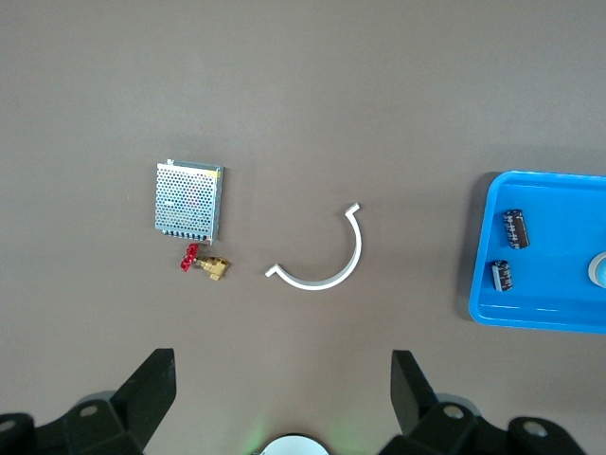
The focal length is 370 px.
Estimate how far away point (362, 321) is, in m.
0.67
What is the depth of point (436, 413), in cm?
10.5
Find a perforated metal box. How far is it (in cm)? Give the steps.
Pixel: (187, 187)
Endpoints: (184, 237), (190, 163)
Apparent span = √((190 - 184)² + (237 - 163)²) = 74 px
True span ≈ 12.3 cm
Distance from the camera = focal length · true span / apparent span = 370 · 12.3 / 74 = 61.5 cm
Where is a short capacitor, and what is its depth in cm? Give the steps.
Pixel: (516, 231)
Endpoints: (511, 209), (521, 249)
Apparent span = √((521 - 511)² + (249 - 209)²) = 41 px
True span ≈ 6.8 cm
Distance from the camera = focal length · true span / apparent span = 370 · 6.8 / 41 = 61.4 cm
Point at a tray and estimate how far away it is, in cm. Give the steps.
Pixel: (554, 296)
Endpoints: (536, 328), (547, 173)
Apparent span = √((547 - 536)² + (328 - 173)²) = 155 px
True span ≈ 26.3 cm
Distance from the camera = focal length · true span / apparent span = 370 · 26.3 / 155 = 62.8 cm
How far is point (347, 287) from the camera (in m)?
0.66
